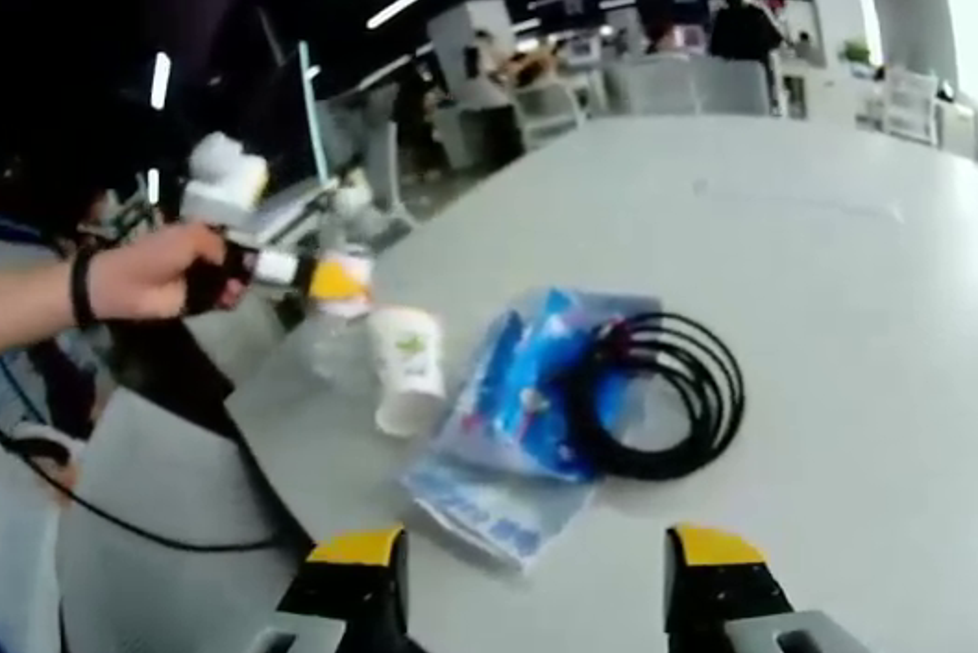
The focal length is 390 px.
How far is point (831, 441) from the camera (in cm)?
18.0
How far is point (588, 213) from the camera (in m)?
0.486
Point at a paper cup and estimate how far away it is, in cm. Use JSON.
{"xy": [407, 337], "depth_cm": 27.8}
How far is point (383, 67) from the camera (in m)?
3.349
